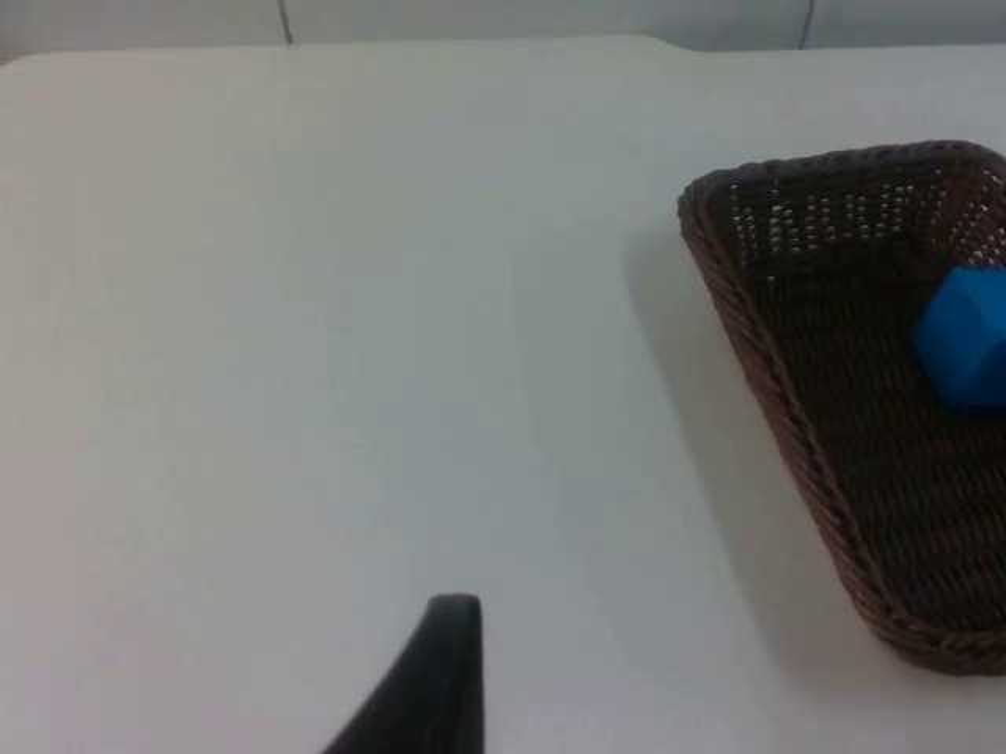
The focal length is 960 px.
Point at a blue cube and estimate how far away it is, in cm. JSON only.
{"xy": [967, 336], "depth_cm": 47.1}
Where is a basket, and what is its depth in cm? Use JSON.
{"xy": [755, 347], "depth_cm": 44.8}
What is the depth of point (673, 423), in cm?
50.0
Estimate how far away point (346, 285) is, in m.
0.564
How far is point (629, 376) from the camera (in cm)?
52.2
